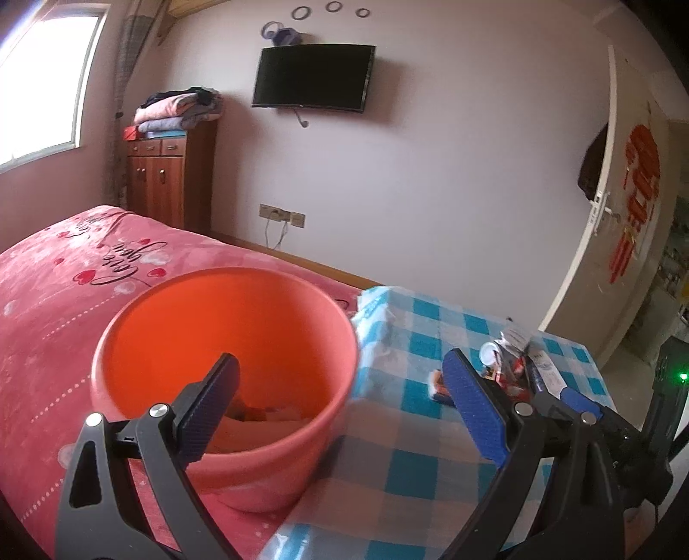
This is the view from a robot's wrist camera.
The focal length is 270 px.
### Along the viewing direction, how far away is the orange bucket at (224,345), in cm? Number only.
28.1

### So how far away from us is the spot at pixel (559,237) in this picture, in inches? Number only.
45.4

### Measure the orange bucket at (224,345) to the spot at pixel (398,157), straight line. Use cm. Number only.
135.5

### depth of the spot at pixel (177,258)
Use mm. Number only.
671

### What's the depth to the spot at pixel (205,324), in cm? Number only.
26.3

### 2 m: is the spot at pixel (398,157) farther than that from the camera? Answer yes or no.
no

